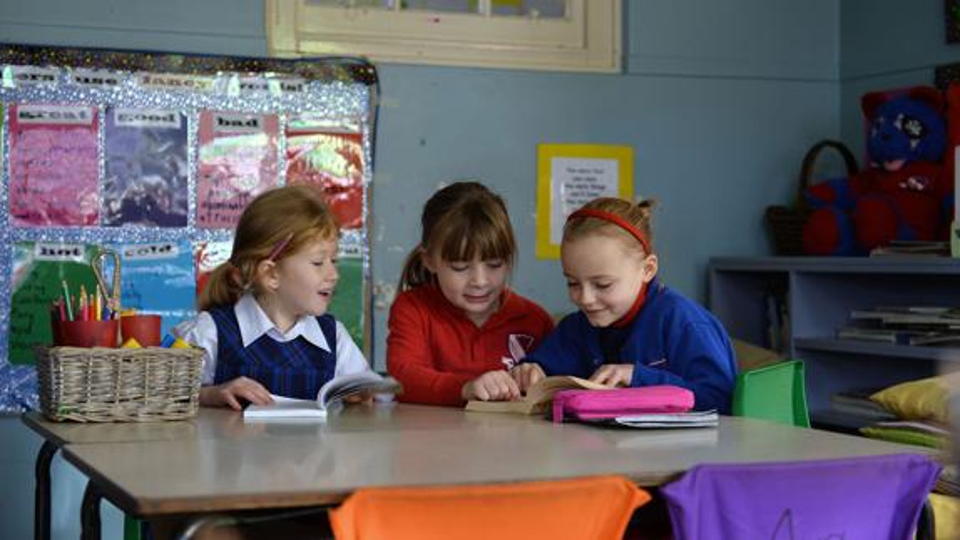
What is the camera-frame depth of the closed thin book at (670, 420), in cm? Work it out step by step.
Edge pixels: (607, 423), (718, 419)
Real span parallel to the image plane ≈ 17.7 cm
Span in pixels = √((718 − 607)² + (423 − 419)²) = 111 px
Focal length ≈ 1320 px
Depth = focal length × real span / span in pixels = 1320 × 17.7 / 111 = 210.5 cm
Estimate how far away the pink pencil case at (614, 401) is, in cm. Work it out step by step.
Edge pixels: (550, 406), (694, 399)
Real span parallel to the image plane ≈ 23.4 cm
Span in pixels = √((694 − 550)² + (406 − 399)²) = 144 px
Depth = focal length × real span / span in pixels = 1320 × 23.4 / 144 = 214.5 cm
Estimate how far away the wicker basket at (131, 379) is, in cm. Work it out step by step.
Edge pixels: (38, 384), (200, 385)
Real span parallel to the image plane ≈ 26.8 cm
Span in pixels = √((200 − 38)² + (385 − 384)²) = 162 px
Depth = focal length × real span / span in pixels = 1320 × 26.8 / 162 = 218.4 cm
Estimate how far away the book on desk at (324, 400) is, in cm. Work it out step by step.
Edge pixels: (249, 419), (393, 378)
Real span parallel to the image plane ≈ 26.9 cm
Span in pixels = √((393 − 249)² + (419 − 378)²) = 150 px
Depth = focal length × real span / span in pixels = 1320 × 26.9 / 150 = 236.7 cm
